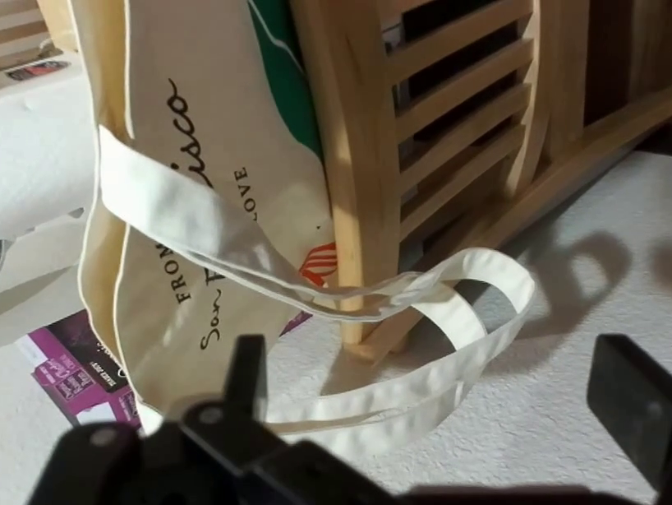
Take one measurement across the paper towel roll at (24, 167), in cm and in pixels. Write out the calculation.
True span ~ 13.4 cm
Opposite edges: (3, 97), (42, 222)
Apparent span = sqrt((42 - 3)**2 + (222 - 97)**2) = 131 px
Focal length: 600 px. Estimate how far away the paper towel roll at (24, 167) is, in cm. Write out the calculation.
Depth = focal length * true span / apparent span = 600 * 13.4 / 131 = 61.4 cm
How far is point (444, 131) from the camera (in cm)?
55.7
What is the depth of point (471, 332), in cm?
44.4
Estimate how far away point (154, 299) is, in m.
0.355
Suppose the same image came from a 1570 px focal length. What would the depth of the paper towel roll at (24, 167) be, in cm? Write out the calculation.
Depth = focal length * true span / apparent span = 1570 * 13.4 / 131 = 160.6 cm
